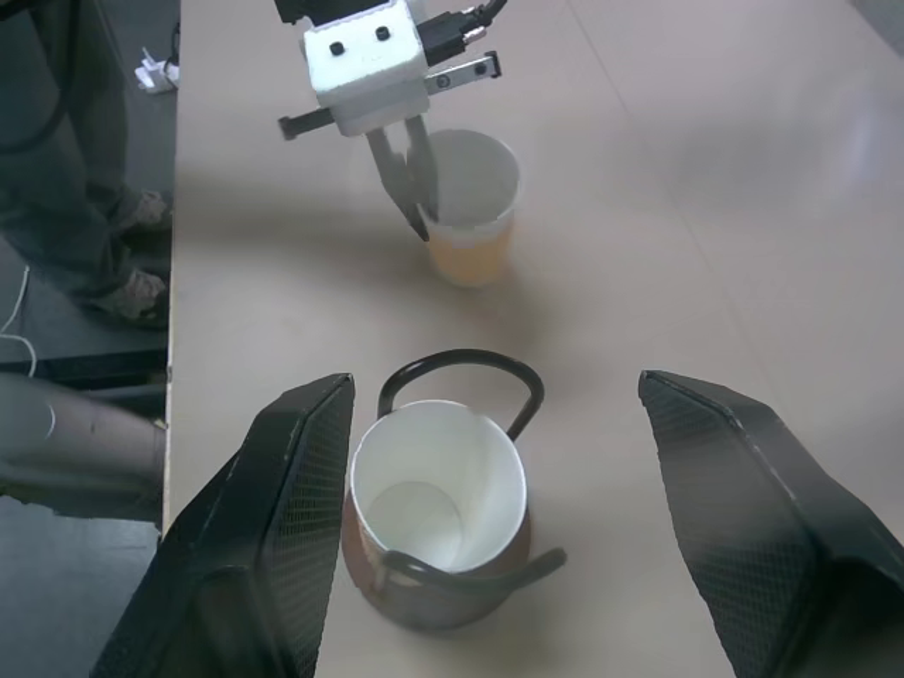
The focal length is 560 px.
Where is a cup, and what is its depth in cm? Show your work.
Location: (478, 175)
Opposite edges: (464, 286), (477, 133)
Span in pixels = √((477 − 464)² + (286 − 133)²) = 154 px
Real span ≈ 9.9 cm
Depth = focal length × real span / span in pixels = 560 × 9.9 / 154 = 36.0 cm
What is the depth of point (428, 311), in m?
0.378
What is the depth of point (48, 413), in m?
0.392
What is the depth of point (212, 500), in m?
0.065
